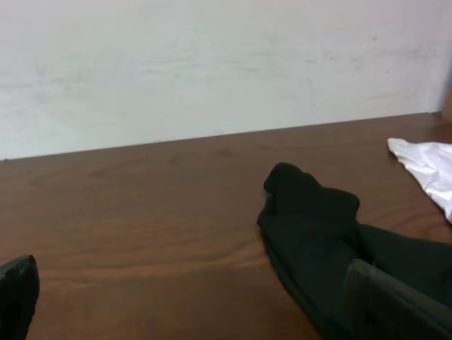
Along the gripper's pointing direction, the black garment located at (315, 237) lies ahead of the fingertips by 18.2 cm.
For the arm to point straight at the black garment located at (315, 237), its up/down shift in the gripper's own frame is 11.8 cm down.
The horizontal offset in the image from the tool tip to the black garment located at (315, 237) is 12.3 cm right.
